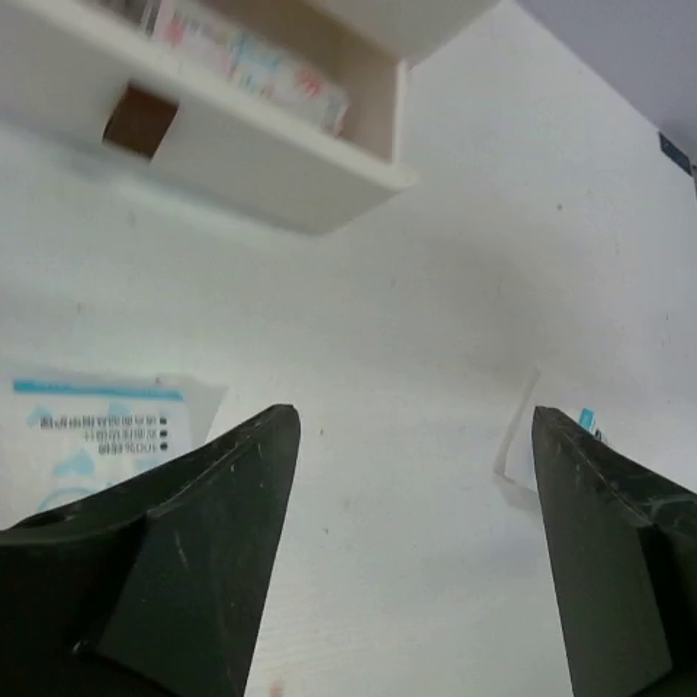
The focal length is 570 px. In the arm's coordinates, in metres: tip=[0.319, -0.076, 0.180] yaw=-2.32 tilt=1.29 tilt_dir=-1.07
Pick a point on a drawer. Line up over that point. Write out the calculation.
Drawer: pixel (58, 58)
Going straight down, the gripper lands at: (156, 456)
Offset right in the picture ≈ -0.073 m
Offset up in the picture ≈ 0.145 m
Picture right, in the arm's axes = (cos(yaw), sin(yaw)) = (cos(-2.32), sin(-2.32)) = (-0.681, -0.732)
Picture up, in the arm's axes = (-sin(yaw), cos(yaw)) = (0.732, -0.681)
Move = offset right × picture right + offset up × picture up = -0.073 × (-0.681, -0.732) + 0.145 × (0.732, -0.681) = (0.156, -0.045) m
Target = tip + move = (0.319, -0.076) + (0.156, -0.045) = (0.475, -0.121) m
Length of the move = √(0.156² + (-0.045)²) = 0.162 m
Lined up before moving (within 0.02 m)? 0.162 ≥ 0.02, so no
